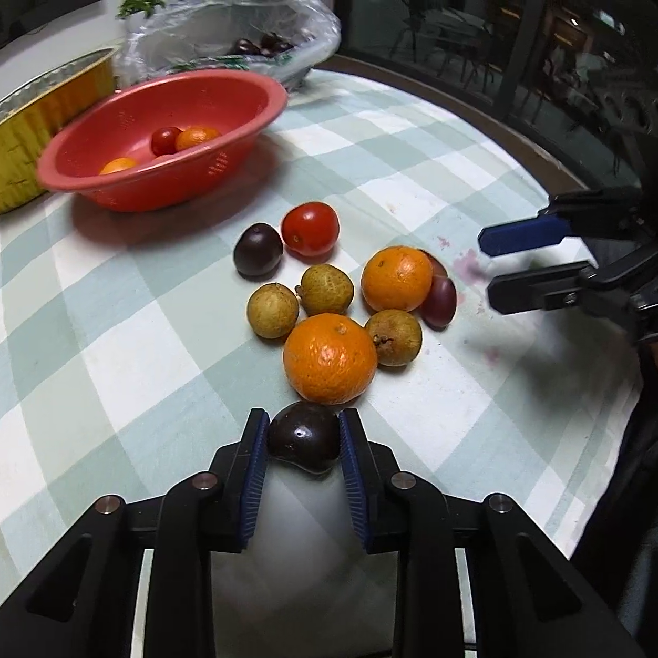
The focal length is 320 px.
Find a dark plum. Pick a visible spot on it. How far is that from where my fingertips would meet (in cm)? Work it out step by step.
Where the fingertips would meet: pixel (302, 421), depth ≈ 13.1 cm
Dark plum: pixel (304, 438), depth ≈ 11.1 cm
Forward = object depth − fingertip depth = 11.1 − 13.1 = -2.0 cm
Right of the fingertips ≈ 0.1 cm
Down from the fingertips ≈ 0.1 cm
Total distance = √(forward² + right² + down²) = √((-2.0)² + 0.1² + 0.1²) = 2.0 cm
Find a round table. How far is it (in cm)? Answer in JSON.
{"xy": [50, 336], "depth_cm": 15.3}
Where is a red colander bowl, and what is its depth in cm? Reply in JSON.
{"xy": [165, 141], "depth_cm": 21.3}
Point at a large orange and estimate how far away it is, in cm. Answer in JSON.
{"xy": [330, 357], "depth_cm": 12.3}
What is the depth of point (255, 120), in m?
0.165
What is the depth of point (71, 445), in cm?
12.6
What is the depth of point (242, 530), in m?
0.066
